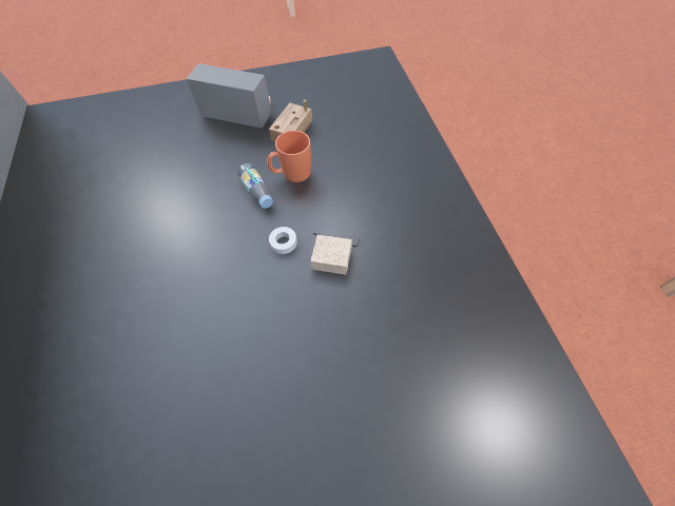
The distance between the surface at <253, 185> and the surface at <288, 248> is 18.7 cm.
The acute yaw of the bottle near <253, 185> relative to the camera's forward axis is 29°.
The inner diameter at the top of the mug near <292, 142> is 7.7 cm.
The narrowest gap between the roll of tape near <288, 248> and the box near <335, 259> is 4.8 cm.
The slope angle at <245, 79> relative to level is 0°.
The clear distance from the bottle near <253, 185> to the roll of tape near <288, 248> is 7.4 cm.
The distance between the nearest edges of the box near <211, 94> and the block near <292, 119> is 4.7 cm.
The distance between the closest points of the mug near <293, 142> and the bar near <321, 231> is 14.4 cm.
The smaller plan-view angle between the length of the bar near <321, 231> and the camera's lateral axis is 21°.
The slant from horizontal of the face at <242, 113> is 90°.
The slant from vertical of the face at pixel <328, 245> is 90°.
